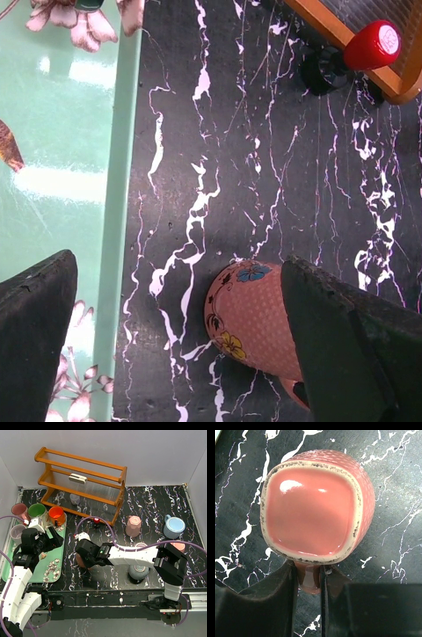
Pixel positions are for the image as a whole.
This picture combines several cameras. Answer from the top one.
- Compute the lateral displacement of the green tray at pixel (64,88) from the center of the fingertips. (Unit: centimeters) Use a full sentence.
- The left-right offset of the green tray at pixel (64,88) with respect to the end effector is 7.9 cm to the left.
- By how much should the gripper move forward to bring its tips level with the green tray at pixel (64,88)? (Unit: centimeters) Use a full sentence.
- Counting only the direction the gripper points, the green tray at pixel (64,88) is ahead of the jaw tips by 15.0 cm.
